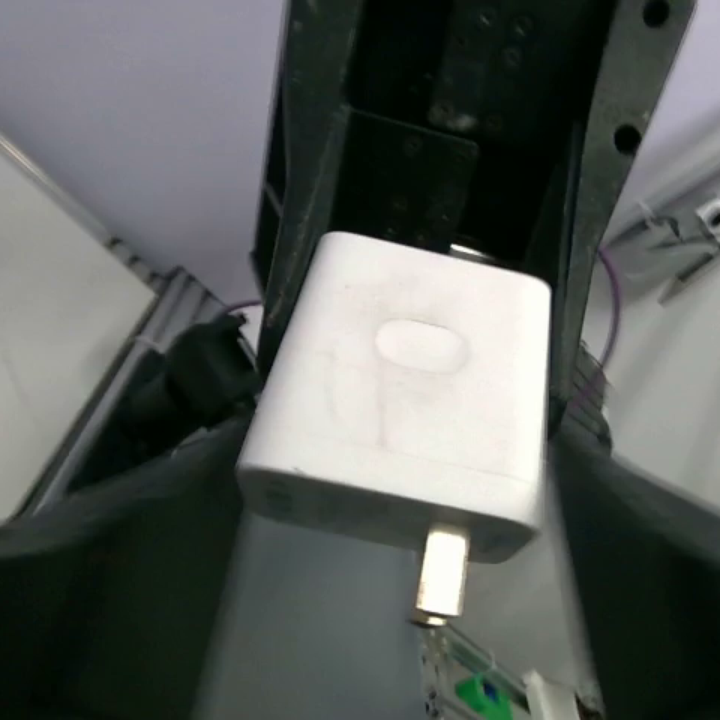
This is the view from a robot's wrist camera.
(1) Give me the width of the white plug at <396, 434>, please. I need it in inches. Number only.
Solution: 2.1
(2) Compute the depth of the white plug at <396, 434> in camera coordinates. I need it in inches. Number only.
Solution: 4.1
